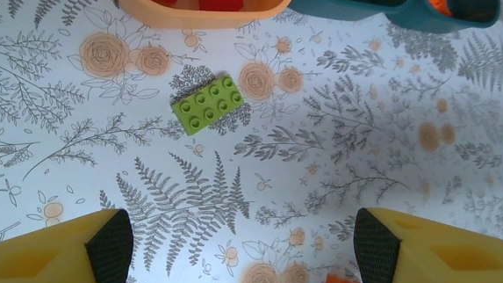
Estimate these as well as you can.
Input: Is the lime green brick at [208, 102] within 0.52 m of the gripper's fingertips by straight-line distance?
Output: Yes.
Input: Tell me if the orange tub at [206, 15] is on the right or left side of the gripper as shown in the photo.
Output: Left.
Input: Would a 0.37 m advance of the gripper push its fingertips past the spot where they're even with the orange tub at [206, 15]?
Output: Yes.
